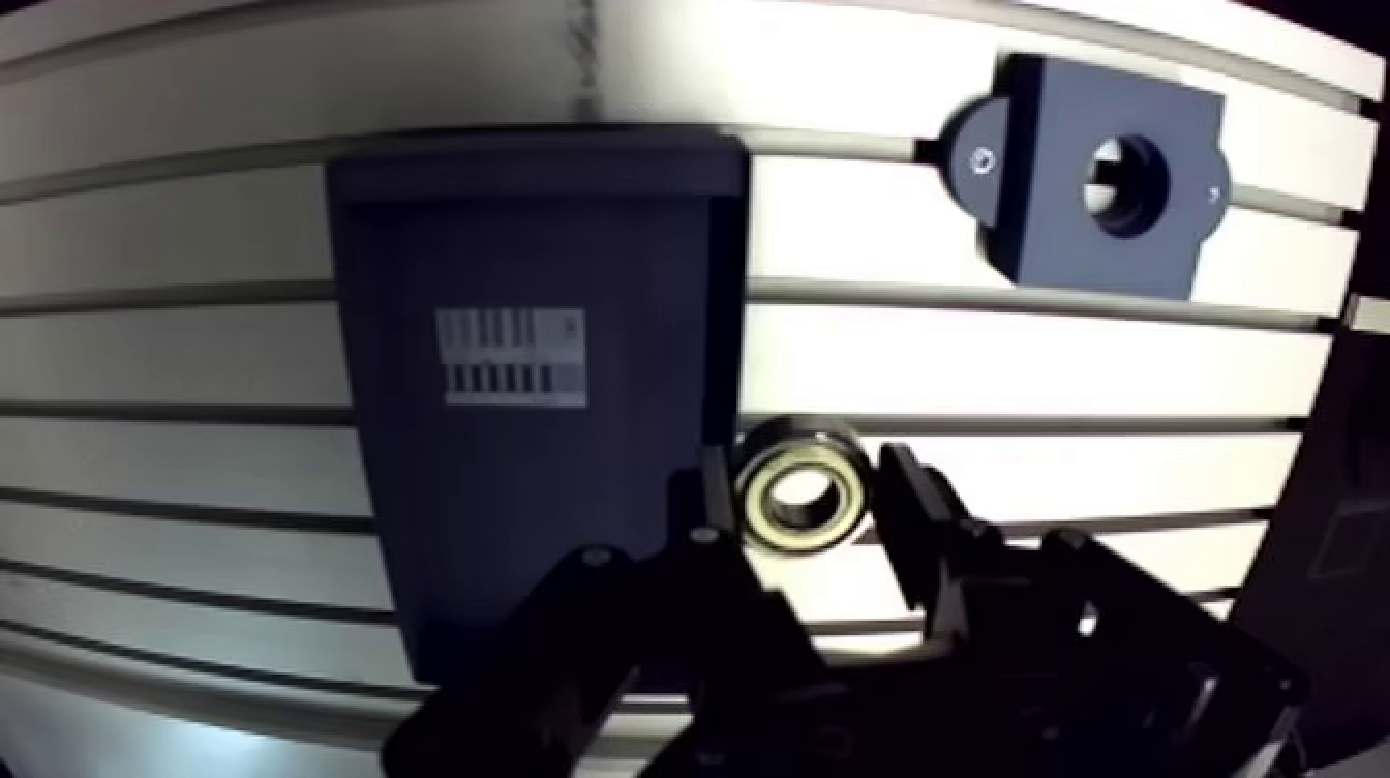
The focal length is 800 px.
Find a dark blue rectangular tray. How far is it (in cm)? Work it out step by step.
Position in the image: (520, 518)
Opposite edges: (358, 418), (737, 371)
Size in pixels = √((737 − 358)² + (418 − 371)²) = 382 px
Physical size ≈ 12.7 cm
Depth = focal length × physical size ÷ size in pixels = 800 × 12.7 ÷ 382 = 26.6 cm
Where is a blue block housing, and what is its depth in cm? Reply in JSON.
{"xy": [1043, 216], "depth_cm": 22.4}
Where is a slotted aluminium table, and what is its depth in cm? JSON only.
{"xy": [995, 373], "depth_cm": 27.5}
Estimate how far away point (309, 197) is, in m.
0.25
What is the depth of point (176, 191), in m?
0.24
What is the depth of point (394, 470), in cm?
27.6
